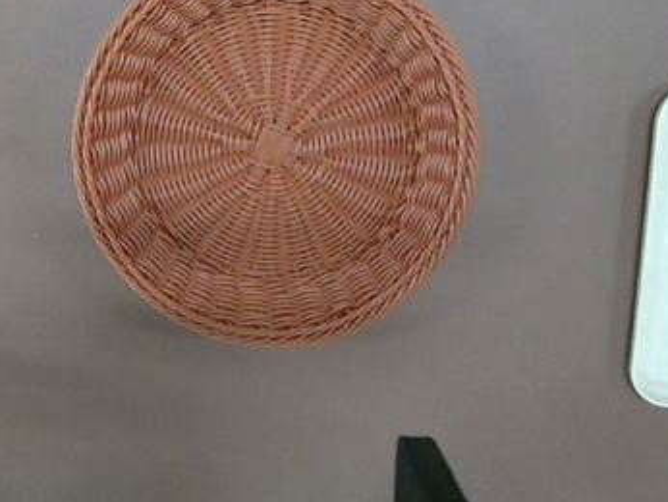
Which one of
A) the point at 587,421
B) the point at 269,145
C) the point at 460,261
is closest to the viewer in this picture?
the point at 269,145

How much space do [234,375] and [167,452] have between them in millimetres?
93

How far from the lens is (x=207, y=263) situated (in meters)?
0.590

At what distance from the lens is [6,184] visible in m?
0.579

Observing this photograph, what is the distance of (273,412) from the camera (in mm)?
643

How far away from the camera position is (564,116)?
60.1cm

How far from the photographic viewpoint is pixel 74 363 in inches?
24.43

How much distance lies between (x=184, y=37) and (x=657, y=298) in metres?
0.430

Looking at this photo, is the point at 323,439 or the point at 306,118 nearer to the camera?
the point at 306,118

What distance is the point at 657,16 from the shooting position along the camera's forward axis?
588 millimetres

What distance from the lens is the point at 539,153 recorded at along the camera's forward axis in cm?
60.7

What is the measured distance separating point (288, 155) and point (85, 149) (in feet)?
0.503

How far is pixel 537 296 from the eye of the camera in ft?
2.086

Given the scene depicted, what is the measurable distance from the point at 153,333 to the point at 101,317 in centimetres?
4.6

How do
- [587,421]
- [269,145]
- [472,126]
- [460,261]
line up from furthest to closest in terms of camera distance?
[587,421] → [460,261] → [269,145] → [472,126]

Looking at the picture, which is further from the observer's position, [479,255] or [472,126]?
[479,255]

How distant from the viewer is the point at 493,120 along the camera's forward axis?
1.961ft

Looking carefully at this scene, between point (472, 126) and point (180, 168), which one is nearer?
point (472, 126)

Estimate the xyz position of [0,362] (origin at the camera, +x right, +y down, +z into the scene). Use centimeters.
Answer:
(-28.4, 9.6, 61.5)

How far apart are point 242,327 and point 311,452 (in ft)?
0.493

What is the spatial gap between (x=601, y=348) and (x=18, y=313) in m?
0.484

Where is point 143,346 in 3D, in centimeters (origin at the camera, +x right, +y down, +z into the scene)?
(-16.0, 8.0, 62.1)

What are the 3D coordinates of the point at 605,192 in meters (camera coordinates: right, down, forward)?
(0.211, -0.047, 0.619)
